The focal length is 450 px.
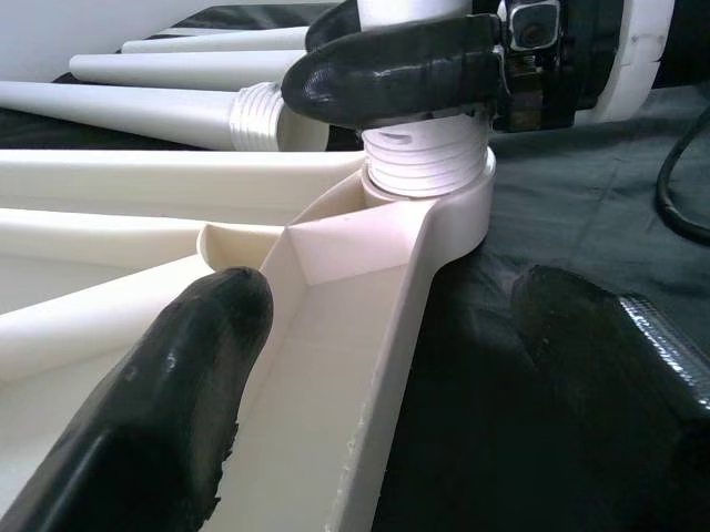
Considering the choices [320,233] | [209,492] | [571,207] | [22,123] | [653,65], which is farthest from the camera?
[22,123]

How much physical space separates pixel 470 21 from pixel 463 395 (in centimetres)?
13.4

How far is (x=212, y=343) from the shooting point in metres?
0.069

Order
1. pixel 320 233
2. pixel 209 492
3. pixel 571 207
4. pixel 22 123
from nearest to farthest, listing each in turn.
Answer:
1. pixel 209 492
2. pixel 320 233
3. pixel 571 207
4. pixel 22 123

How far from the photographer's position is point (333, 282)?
0.644ft

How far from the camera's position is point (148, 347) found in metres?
0.064

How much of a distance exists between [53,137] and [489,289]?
36.9 centimetres

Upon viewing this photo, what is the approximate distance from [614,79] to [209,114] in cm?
23.4

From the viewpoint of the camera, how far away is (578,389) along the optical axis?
0.249 feet

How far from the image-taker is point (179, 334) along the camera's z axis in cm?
6.6

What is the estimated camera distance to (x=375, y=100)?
5.44 inches

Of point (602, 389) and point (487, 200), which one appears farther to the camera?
point (487, 200)

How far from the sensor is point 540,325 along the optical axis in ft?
0.298

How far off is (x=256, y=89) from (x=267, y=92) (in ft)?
0.040

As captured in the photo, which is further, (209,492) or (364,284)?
(364,284)

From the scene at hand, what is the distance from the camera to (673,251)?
0.706 ft

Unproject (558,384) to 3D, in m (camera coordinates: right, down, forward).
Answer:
(0.037, 0.022, 0.083)

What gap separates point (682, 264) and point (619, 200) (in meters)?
0.052

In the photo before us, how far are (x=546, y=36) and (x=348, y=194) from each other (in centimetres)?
10.6

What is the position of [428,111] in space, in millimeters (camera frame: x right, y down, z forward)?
(22, -49, 142)

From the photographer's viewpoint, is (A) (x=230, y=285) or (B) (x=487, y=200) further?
(B) (x=487, y=200)

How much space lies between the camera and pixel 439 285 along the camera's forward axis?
22.4 centimetres

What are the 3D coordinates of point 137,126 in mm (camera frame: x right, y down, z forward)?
(-170, -106, 341)
